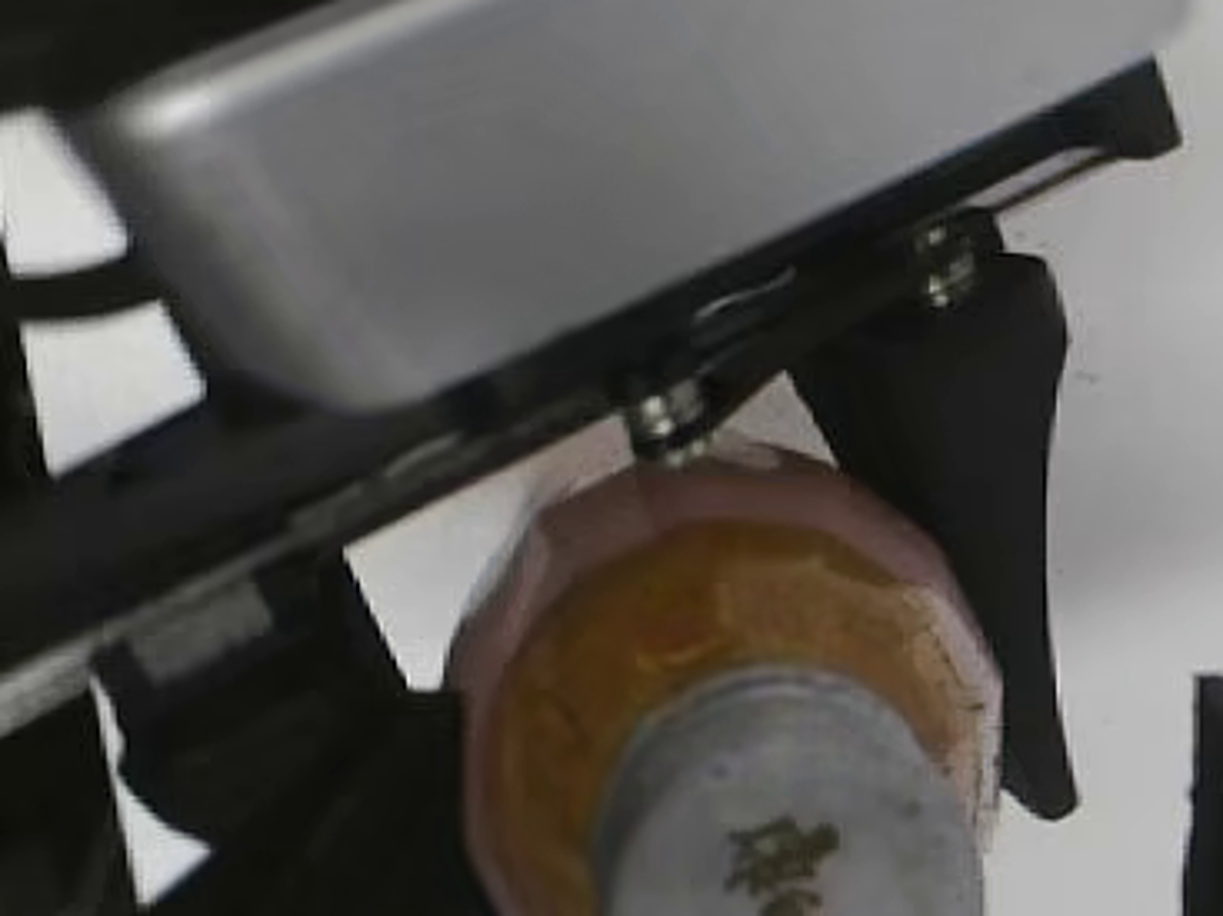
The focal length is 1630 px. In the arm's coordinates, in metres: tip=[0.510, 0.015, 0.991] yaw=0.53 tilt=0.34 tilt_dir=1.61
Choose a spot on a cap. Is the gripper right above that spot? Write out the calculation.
Cap: at (791, 884)
Where the gripper would land: (842, 811)
Error right in the picture ≈ -0.004 m
Error up in the picture ≈ -0.005 m
Picture right, in the arm's axes = (cos(yaw), sin(yaw)) = (cos(0.53), sin(0.53)) = (0.863, 0.506)
Picture up, in the arm's axes = (-sin(yaw), cos(yaw)) = (-0.506, 0.863)
Move = error right × picture right + error up × picture up = -0.004 × (0.863, 0.506) + (-0.005) × (-0.506, 0.863) = (-0.001, -0.006) m
New position = tip + move = (0.510, 0.015) + (-0.001, -0.006) = (0.509, 0.009) m
Distance to move = √((-0.001)² + (-0.006)²) = 0.006 m
Lined up (within 0.02 m)? 0.006 < 0.02, so yes
